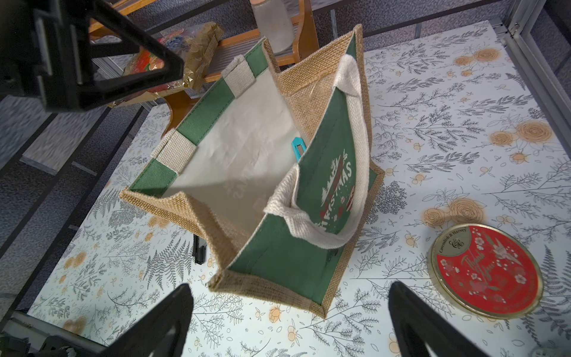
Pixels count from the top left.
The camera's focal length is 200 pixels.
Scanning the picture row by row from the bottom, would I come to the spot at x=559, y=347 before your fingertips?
Yes.

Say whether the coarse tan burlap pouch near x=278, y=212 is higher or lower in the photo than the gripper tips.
In the photo, the coarse tan burlap pouch near x=278, y=212 appears higher than the gripper tips.

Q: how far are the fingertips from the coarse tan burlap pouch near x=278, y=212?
I estimate 0.044 meters.

